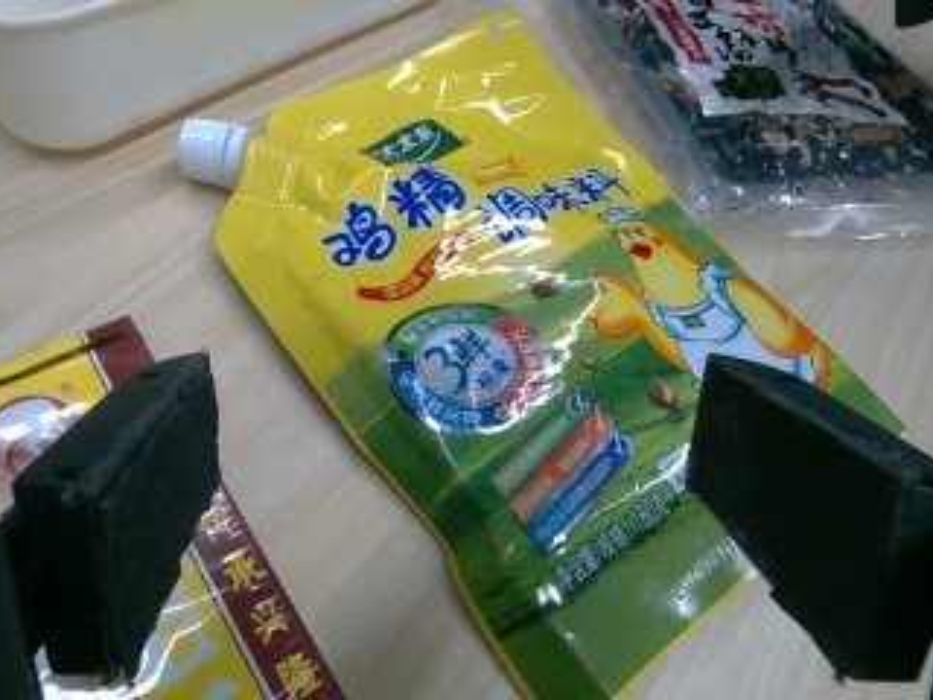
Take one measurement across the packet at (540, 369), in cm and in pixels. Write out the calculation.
Real size: about 20.0 cm
Edges: (296, 101), (735, 584)
Apparent size = sqrt((735 - 296)^2 + (584 - 101)^2) = 653 px
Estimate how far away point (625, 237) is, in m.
0.191
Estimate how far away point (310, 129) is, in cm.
21.6
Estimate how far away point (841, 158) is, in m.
0.250
